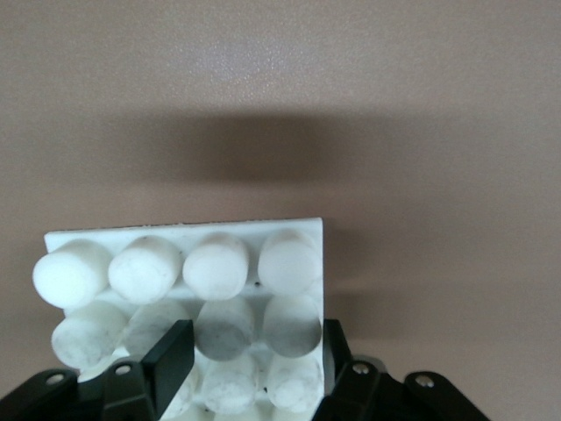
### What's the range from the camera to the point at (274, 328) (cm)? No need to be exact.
The camera is 15 cm from the point at (274, 328).

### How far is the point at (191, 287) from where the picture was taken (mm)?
Approximately 148 mm.

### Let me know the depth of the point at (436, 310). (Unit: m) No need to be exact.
Estimated at 0.17 m.

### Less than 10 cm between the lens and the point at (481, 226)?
nope

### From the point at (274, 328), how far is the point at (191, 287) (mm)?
Close to 41 mm.

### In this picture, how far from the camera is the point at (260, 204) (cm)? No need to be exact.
Its depth is about 16 cm.

